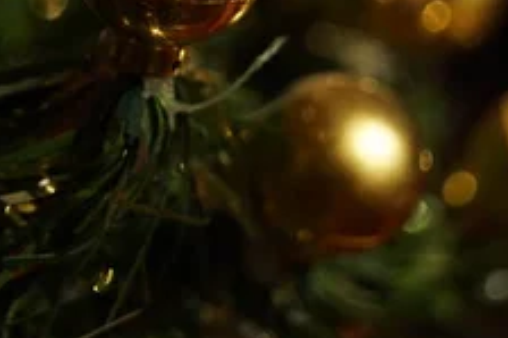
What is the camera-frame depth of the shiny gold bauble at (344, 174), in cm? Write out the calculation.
Edge pixels: (334, 72), (334, 253)
True size across the view: about 2.5 cm
Size in pixels = 253 - 72 = 181 px
Focal length: about 3530 px
Depth = focal length * true size / size in pixels = 3530 * 2.5 / 181 = 48.8 cm
